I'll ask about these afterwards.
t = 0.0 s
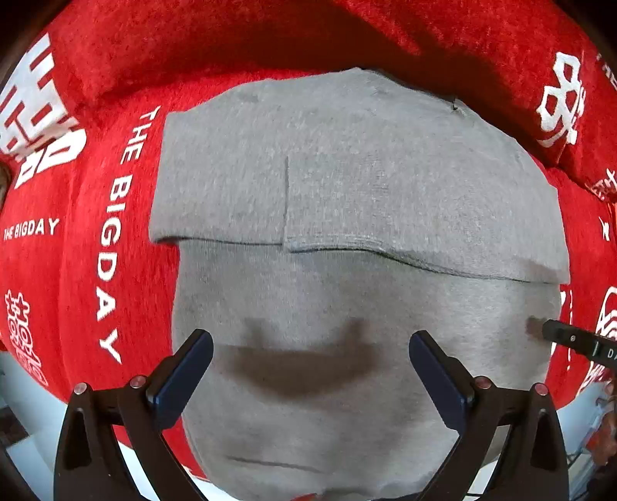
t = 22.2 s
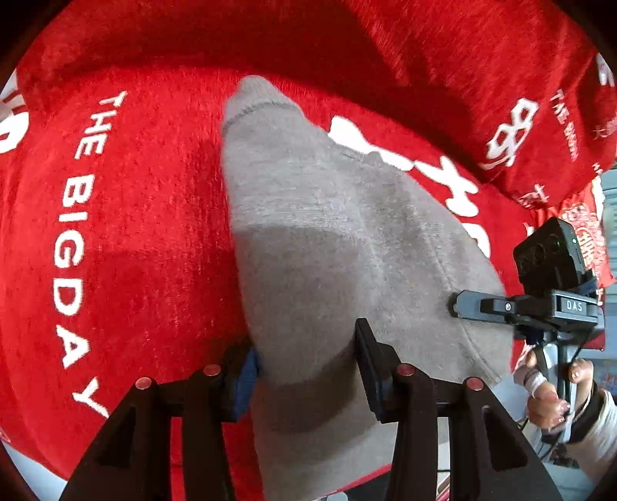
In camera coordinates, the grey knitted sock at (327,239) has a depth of 4.8 inches.
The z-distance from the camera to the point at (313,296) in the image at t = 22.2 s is 4.4 inches.
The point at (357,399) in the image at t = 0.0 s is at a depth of 6.6 inches.
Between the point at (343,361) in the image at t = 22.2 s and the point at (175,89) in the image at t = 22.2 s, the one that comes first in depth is the point at (343,361) in the image at t = 22.2 s.
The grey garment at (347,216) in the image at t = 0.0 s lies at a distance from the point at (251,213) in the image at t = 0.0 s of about 2.9 inches.
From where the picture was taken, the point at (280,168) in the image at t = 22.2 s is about 4.8 inches away.
